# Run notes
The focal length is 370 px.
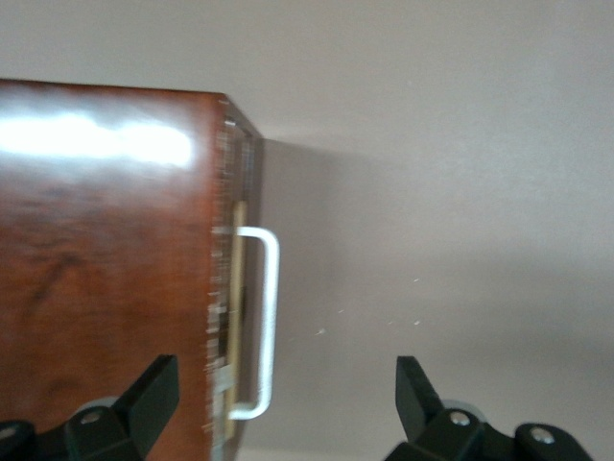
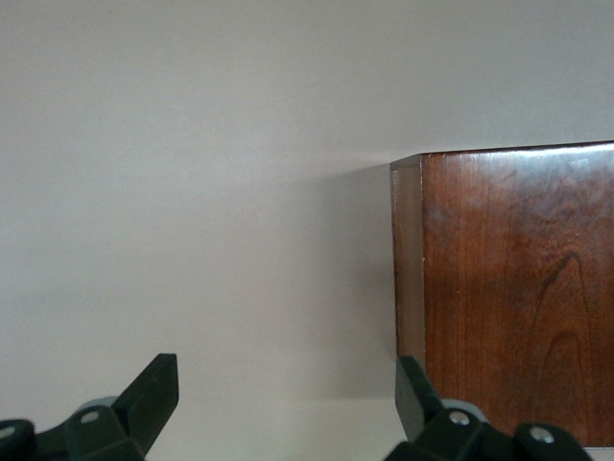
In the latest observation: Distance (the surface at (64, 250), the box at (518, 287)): 70.3cm
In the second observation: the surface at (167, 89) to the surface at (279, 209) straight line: 26.5cm
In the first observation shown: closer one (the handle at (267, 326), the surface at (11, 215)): the surface at (11, 215)
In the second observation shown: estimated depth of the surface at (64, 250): 64.9cm
